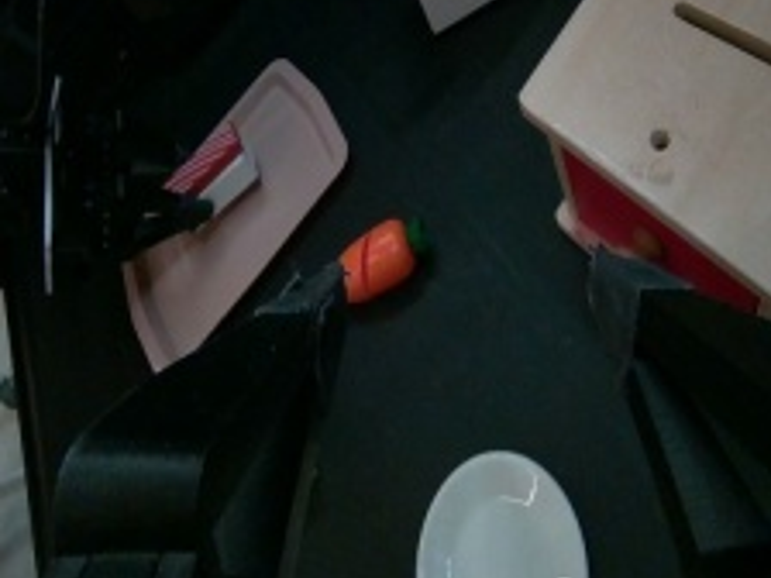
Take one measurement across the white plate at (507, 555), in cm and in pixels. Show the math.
Actual size ≈ 10.0 cm
Edges: (418, 555), (586, 555)
Size in the image = 586 - 418 = 168 px
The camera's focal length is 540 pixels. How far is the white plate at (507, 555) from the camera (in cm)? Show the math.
Depth = focal length * actual size / size in the image = 540 * 10.0 / 168 = 32.1 cm
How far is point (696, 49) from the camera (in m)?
0.279
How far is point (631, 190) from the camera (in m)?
0.268
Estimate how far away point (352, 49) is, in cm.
56.1
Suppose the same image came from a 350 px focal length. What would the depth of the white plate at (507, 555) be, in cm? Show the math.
Depth = focal length * actual size / size in the image = 350 * 10.0 / 168 = 20.8 cm
